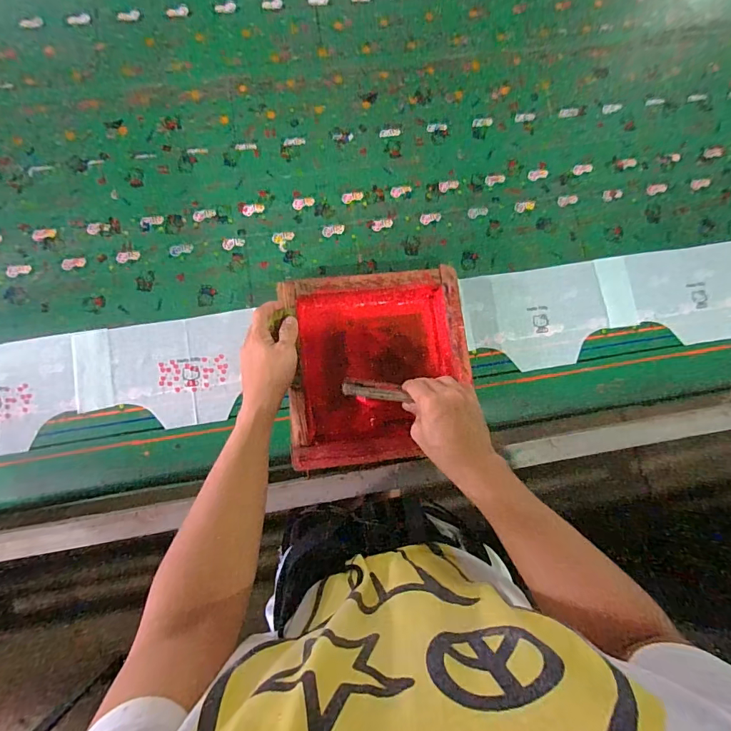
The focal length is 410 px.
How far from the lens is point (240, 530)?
1.346 ft

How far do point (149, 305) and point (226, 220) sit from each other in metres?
0.17

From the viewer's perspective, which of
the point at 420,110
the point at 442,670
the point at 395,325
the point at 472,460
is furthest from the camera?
the point at 420,110

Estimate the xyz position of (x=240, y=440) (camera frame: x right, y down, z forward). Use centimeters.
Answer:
(-13.6, 8.2, 44.7)

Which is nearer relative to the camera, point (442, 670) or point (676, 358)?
point (442, 670)

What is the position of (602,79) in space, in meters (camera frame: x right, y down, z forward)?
(0.391, -0.472, 0.680)

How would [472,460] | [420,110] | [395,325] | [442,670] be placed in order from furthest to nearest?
[420,110]
[395,325]
[472,460]
[442,670]

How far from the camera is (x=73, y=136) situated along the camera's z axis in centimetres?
62.5

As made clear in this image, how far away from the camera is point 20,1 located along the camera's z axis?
644 mm

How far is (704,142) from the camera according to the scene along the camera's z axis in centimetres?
67.7

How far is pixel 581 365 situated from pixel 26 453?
0.79m

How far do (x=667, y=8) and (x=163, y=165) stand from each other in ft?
2.90

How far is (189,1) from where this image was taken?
2.156 ft

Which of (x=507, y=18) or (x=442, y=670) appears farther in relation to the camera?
(x=507, y=18)

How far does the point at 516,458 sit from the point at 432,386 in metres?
0.23

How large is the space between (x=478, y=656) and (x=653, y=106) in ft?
2.76

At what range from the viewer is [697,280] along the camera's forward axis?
0.65 metres

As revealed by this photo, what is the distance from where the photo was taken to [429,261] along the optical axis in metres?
0.63

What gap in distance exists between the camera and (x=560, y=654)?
0.909 feet

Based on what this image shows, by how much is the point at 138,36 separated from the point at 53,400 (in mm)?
580

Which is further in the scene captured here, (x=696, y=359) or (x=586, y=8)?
(x=586, y=8)

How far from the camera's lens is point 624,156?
0.67 meters

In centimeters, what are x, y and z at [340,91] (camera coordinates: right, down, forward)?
(-3.9, -43.9, 65.8)
